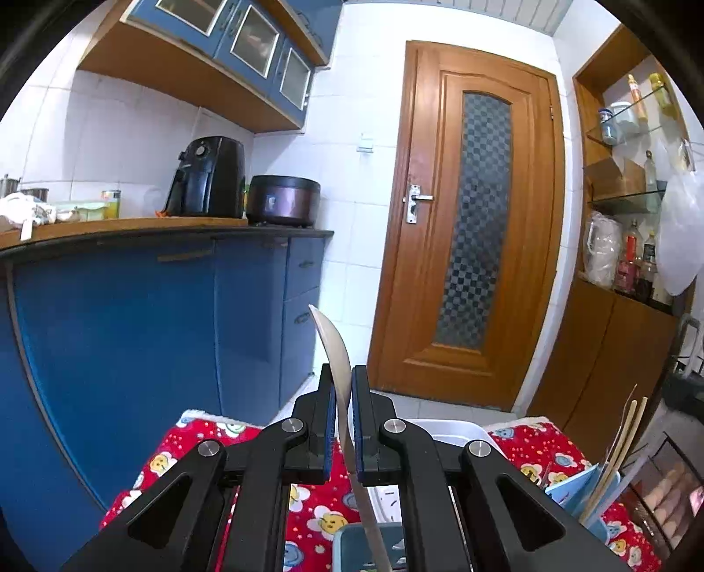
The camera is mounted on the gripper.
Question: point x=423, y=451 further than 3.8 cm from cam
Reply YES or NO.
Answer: YES

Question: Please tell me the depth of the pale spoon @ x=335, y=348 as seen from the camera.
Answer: approximately 11.3 cm

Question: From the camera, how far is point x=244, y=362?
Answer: approximately 77.6 cm

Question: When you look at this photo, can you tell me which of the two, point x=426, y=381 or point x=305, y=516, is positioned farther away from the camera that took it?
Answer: point x=426, y=381

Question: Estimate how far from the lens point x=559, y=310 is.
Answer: approximately 102.9 cm

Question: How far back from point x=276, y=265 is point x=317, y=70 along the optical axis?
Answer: approximately 21.4 cm

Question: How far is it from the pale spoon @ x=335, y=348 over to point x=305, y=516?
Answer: approximately 20.4 cm

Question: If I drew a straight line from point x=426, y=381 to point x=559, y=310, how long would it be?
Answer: approximately 78.0 cm

